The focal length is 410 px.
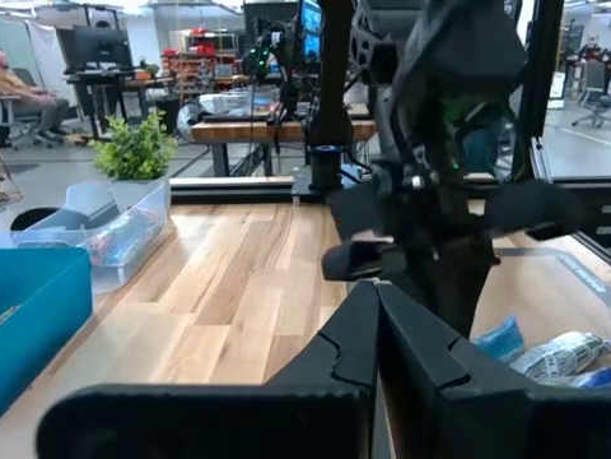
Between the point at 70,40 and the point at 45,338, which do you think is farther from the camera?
the point at 70,40

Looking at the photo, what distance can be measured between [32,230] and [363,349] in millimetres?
590

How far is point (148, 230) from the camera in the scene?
587 mm

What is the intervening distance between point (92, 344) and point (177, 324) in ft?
0.256

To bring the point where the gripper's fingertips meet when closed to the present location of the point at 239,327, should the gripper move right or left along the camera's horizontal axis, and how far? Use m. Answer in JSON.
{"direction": "left", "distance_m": 0.086}

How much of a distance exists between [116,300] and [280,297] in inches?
7.37

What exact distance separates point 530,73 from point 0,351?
76.5 cm

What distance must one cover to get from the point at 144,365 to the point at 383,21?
359 millimetres

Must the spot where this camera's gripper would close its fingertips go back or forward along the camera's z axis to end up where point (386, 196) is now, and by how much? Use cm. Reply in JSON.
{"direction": "forward", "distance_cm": 13.4}

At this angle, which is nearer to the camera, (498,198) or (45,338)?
(498,198)

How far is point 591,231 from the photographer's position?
0.721 meters

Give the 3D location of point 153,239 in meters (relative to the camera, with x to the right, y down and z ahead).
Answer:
(-0.216, 0.014, 0.611)

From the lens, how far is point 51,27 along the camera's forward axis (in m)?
4.217

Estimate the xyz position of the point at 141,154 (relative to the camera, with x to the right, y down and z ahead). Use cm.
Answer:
(-25.2, -11.5, 66.5)

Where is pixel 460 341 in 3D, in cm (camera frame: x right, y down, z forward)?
(2.7, 1.9, 6.9)

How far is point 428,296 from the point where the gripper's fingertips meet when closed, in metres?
0.162

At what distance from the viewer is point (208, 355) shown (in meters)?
0.388

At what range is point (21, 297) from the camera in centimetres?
47.0

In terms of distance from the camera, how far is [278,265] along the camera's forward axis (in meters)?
0.549

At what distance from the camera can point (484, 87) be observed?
0.232 m

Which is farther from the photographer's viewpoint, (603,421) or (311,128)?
(311,128)

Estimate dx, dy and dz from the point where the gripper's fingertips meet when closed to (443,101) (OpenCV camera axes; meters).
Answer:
(0.062, -0.097, 0.132)

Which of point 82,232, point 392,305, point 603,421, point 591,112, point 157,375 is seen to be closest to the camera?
point 603,421

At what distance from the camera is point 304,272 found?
1.739 ft

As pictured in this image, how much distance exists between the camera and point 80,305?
0.438 m

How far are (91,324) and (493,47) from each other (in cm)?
44.4

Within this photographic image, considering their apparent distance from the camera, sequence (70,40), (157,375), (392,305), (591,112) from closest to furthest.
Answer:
(392,305) < (157,375) < (591,112) < (70,40)
